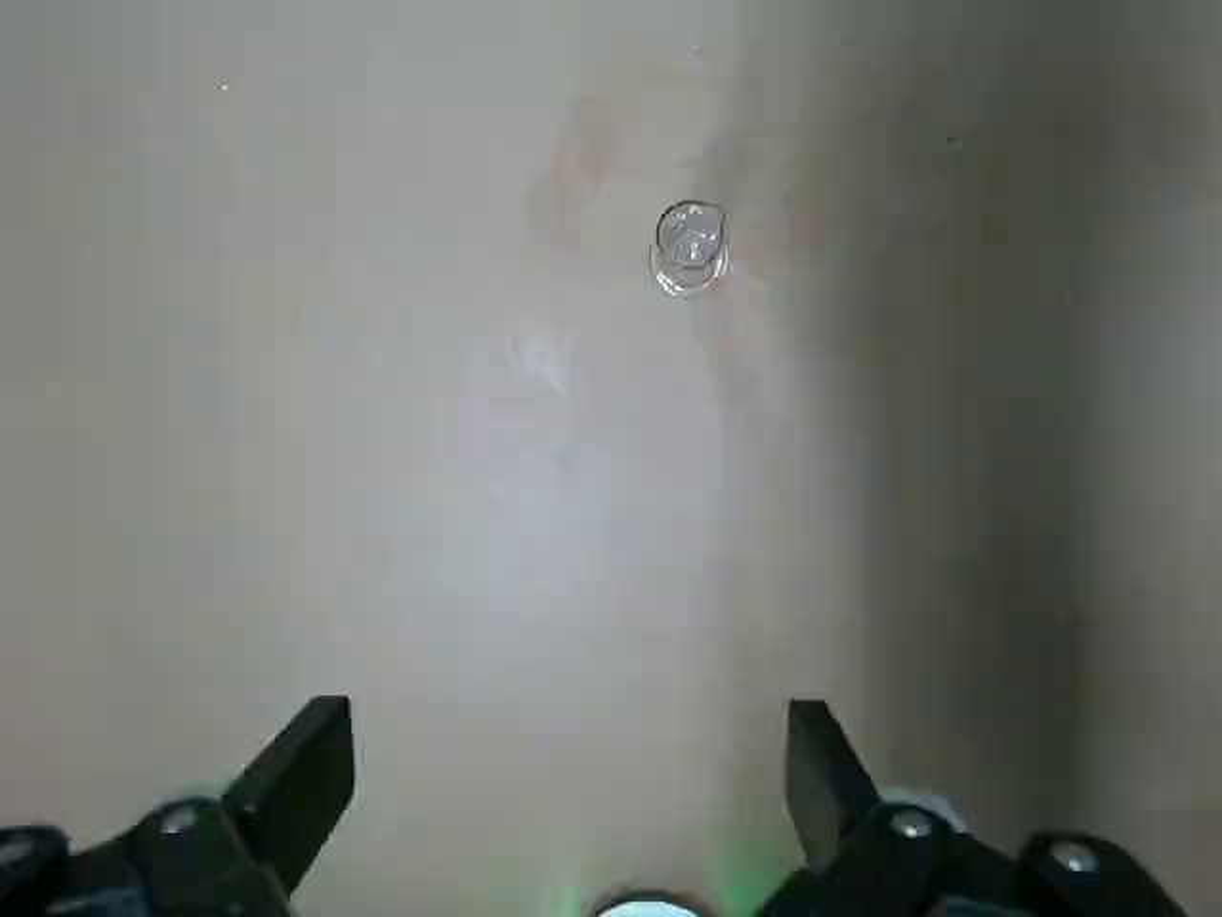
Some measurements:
For the cylinder, the width is two inches.
As far as I can tell, the cylinder is twenty-two inches from the camera.
